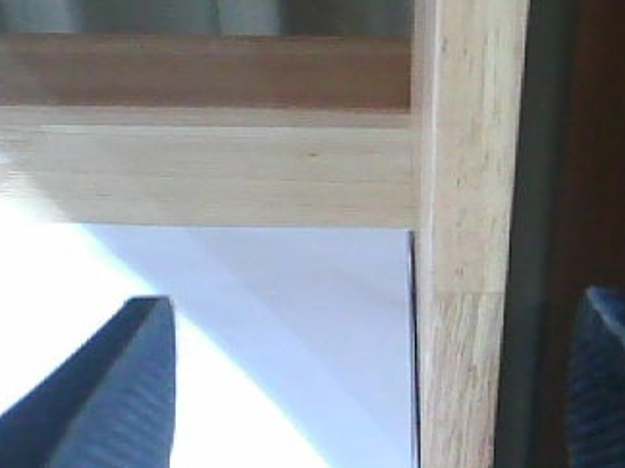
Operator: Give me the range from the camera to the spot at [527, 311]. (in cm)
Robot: Estimated at 17.6cm.
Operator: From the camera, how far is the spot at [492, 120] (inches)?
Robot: It's 5.8in away.
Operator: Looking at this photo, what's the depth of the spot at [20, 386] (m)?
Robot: Roughly 0.291m.
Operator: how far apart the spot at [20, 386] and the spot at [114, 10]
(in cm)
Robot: It's about 40.5cm.
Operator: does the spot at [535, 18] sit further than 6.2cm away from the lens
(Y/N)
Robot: Y
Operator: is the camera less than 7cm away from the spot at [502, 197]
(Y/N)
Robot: N
